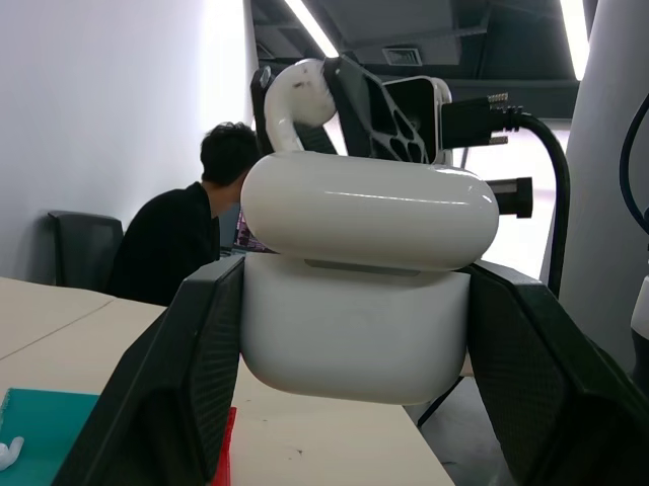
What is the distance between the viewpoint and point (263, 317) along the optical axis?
85 millimetres

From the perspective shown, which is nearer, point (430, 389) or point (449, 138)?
point (430, 389)

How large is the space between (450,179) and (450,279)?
0.070 feet

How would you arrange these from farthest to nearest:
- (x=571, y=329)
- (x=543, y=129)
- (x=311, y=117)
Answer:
(x=543, y=129) > (x=311, y=117) > (x=571, y=329)

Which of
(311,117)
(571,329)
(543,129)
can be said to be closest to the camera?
(571,329)

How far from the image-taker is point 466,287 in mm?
86

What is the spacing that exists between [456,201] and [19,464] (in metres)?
0.32

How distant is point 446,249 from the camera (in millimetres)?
77

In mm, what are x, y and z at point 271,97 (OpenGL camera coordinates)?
(-14, 39, -104)

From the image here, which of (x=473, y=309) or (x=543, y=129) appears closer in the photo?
(x=473, y=309)

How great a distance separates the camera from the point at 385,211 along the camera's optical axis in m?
0.07

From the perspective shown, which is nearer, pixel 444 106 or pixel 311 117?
pixel 311 117

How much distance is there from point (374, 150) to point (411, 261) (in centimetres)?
4.4

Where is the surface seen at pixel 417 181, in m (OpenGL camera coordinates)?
(0.018, 0.012, -0.078)

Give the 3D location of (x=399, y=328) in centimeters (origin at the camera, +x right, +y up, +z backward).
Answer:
(1.6, -1.7, -8.3)

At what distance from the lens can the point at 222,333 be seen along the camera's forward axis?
0.07m

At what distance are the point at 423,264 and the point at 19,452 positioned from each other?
1.016 ft

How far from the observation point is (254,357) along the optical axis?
8.5 centimetres

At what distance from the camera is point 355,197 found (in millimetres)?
75

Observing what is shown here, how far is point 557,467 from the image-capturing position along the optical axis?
64 millimetres

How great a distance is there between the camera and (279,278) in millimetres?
86

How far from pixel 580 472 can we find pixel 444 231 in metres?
0.04

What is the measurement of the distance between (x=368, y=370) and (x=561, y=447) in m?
0.04
